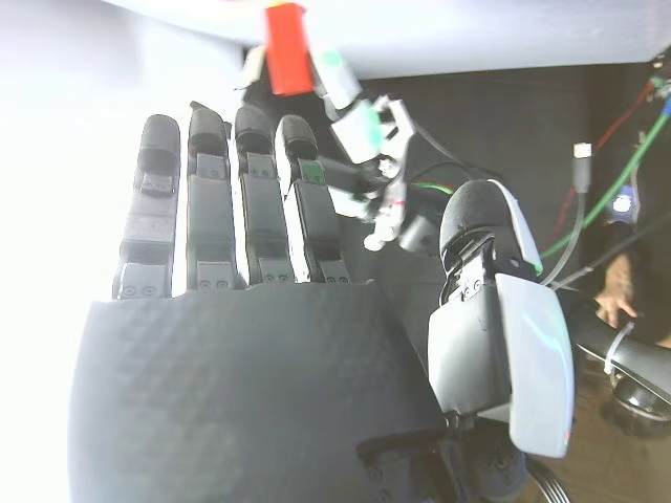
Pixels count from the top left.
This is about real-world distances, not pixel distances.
Quick check: how far is the point at (506, 147) from the point at (523, 88)? Reply in plain English. Roughly 4.8 inches in a straight line.
What's the z-distance of the point at (506, 147) from the camera? Reply in plain English. Roughly 27.4 inches from the viewpoint.
So how far is the point at (518, 129) from the point at (489, 80)? Reply in plain English. Roughly 4.7 inches in a straight line.
Distance of the point at (478, 84) from the lens? Reply in plain English. Somewhere near 27.1 inches.
Now find how far the point at (566, 130) is from the point at (501, 75). Reply in plain English. Roughly 6.8 inches.
From this vantage point, how far off is the point at (501, 75)? Reply in plain English. Approximately 26.4 inches.
